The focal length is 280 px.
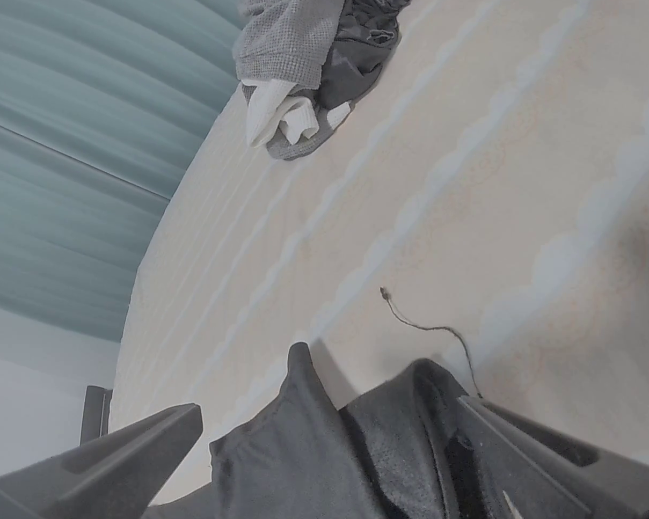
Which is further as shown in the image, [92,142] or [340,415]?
[92,142]

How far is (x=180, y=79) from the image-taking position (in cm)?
111.9

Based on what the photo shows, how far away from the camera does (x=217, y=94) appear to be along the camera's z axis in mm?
1223

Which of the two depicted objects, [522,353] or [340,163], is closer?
[522,353]

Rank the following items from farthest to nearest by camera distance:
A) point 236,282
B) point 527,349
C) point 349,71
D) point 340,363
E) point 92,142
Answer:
point 92,142 > point 236,282 > point 349,71 > point 340,363 > point 527,349

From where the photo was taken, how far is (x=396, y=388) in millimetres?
110

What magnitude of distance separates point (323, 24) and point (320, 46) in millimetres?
27

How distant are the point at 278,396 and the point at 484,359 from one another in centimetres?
13.1

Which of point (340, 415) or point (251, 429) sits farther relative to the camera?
point (251, 429)

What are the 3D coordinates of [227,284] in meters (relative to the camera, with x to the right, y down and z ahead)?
(-0.111, 0.029, 0.310)

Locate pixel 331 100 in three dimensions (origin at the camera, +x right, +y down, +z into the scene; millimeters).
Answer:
(7, -148, 240)

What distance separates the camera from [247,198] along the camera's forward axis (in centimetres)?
35.9

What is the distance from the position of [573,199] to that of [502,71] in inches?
3.90

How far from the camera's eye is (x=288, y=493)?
0.425 feet

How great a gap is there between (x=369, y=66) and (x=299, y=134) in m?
0.091

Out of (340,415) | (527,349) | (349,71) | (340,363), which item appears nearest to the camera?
(527,349)

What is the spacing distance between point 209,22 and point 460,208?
1497mm

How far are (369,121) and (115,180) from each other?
1664 millimetres

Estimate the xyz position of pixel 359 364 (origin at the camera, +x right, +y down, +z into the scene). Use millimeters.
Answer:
(19, 56, 143)

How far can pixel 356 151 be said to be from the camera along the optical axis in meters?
0.214

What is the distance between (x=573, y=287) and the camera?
0.083 meters

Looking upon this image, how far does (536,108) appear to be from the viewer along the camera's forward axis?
11.2 centimetres

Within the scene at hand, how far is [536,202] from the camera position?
0.102m
